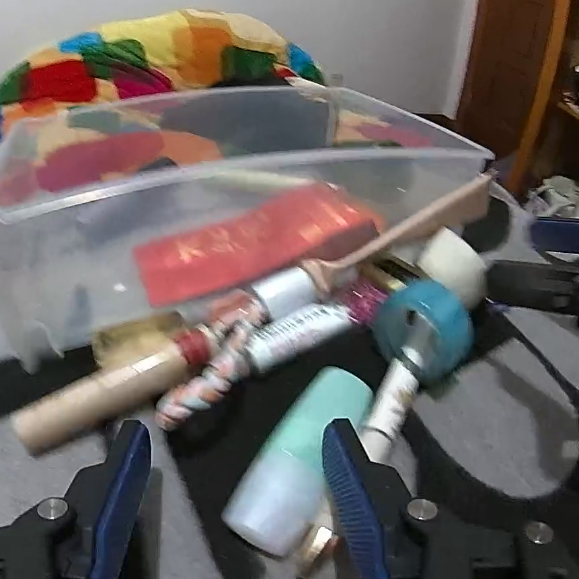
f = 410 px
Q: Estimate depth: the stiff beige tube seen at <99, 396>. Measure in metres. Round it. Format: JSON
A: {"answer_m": 0.14}
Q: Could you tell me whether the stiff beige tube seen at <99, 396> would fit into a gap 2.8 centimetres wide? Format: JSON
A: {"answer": true}
